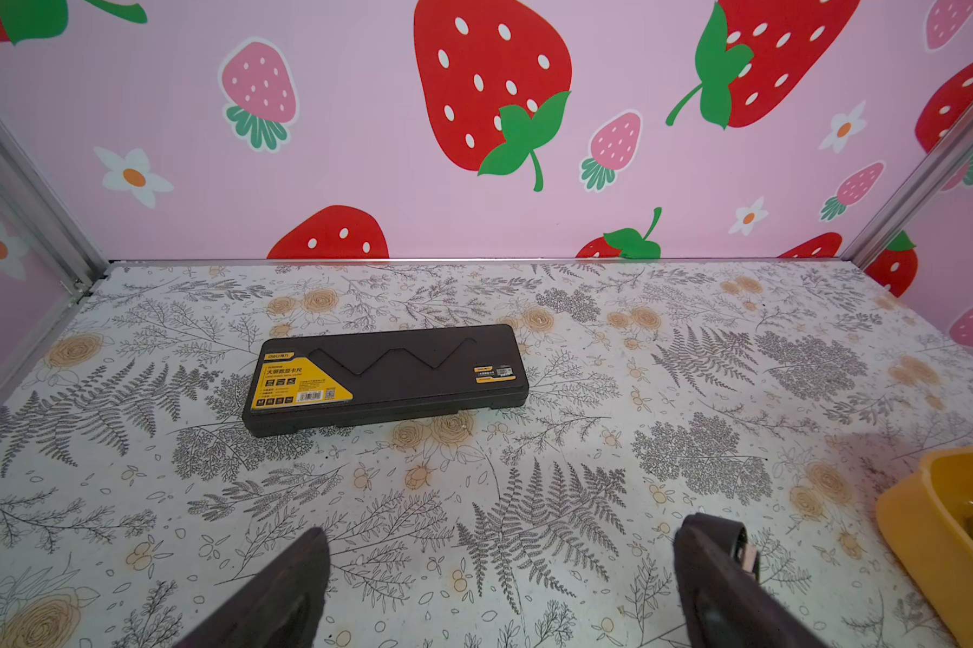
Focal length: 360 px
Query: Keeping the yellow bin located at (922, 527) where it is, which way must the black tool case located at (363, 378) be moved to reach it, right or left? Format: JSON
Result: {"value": "right"}
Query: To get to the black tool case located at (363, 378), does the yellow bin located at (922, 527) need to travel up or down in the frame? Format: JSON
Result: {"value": "up"}
